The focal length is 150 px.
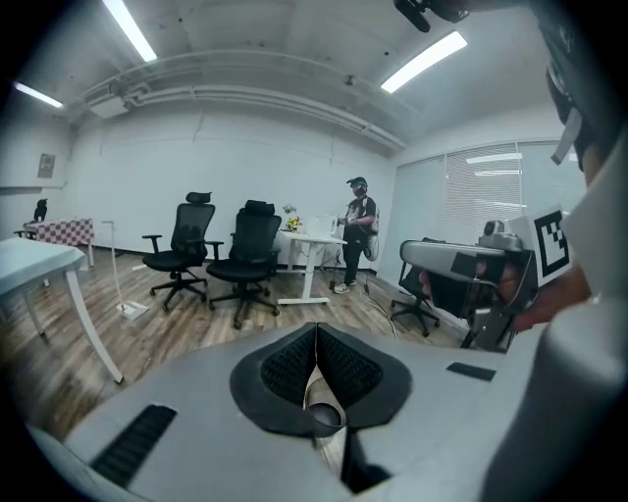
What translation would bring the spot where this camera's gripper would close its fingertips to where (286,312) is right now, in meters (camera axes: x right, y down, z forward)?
(-0.303, 0.568, 1.326)

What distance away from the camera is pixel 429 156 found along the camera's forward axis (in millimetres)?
1889

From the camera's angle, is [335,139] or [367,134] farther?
[335,139]

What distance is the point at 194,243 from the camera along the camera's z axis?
112.9 centimetres

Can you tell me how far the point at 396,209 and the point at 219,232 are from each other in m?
3.357

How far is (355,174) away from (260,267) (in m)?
2.595

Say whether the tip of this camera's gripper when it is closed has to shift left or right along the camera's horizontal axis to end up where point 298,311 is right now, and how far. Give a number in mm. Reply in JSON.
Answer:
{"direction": "left", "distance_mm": 177}

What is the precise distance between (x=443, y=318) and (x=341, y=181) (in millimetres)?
2836

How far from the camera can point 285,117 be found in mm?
2137

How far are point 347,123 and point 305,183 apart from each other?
4.273 ft

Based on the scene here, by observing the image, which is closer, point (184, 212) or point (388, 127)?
point (184, 212)

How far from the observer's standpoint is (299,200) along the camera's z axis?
8.363 ft

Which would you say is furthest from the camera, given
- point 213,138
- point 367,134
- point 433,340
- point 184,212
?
point 367,134

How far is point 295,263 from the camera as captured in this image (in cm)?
276.7

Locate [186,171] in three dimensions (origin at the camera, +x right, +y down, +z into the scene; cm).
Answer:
(-215.9, -136.3, 185.4)

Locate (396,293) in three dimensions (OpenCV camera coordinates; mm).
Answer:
(1401, 722, 2300)

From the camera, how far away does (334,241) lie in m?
1.412

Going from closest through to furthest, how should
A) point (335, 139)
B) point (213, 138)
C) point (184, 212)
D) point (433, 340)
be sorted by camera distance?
point (433, 340)
point (184, 212)
point (213, 138)
point (335, 139)

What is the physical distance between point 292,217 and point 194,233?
1380 millimetres

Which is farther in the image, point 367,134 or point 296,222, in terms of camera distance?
point 367,134

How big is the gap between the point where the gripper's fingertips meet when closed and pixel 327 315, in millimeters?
1519

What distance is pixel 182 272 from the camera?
1253 millimetres

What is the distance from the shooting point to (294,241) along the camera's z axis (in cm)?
233.7

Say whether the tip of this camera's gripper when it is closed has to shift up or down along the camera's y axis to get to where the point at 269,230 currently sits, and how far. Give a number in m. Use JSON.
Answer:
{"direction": "up", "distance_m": 0.285}

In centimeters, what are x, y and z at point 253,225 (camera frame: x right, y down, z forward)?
(-69.1, -30.1, 158.8)

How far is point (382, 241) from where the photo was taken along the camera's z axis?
3.035 m

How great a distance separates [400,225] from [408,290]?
5.370ft
